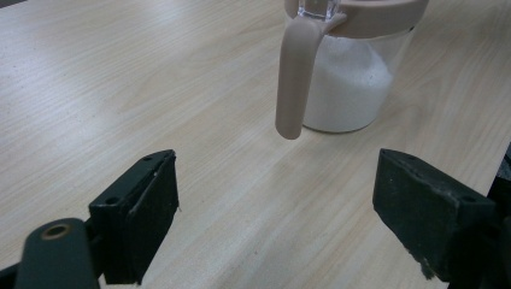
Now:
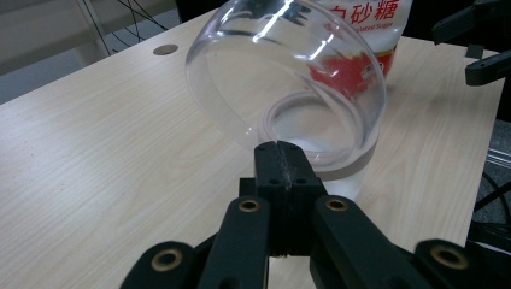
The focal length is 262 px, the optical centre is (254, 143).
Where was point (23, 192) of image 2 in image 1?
[24, 77]
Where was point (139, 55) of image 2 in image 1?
out of view
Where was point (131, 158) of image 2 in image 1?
[139, 57]
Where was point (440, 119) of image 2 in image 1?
[486, 42]
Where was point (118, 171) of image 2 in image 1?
[125, 67]
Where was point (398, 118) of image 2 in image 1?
[436, 39]
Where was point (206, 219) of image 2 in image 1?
[216, 112]
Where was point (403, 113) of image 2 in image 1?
[442, 35]
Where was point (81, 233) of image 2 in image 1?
[82, 115]
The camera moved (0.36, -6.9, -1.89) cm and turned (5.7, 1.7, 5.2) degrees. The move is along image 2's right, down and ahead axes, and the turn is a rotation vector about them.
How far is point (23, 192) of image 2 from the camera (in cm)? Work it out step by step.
In image 1: (24, 77)
Lens distortion: small
Corrected for the turn = (24, 77) rotated by (-5.7, -1.7, -5.2) degrees = (10, 124)
Disparity in y = 124 - 192 = -68 px
Pixels from centre = 124 - 143 = -19 px
Depth = (focal length · move down - pixels from centre · move ahead) / disparity = (262 · (-6.9) - (-19) · (-1.89)) / (-68) = (-1807.8 - 35.91) / (-68) = -1843.71 / (-68) = 27.1 cm
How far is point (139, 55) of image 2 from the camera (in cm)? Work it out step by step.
In image 1: out of view, so can't triangulate
Depth by eye ≈ 50.1 cm
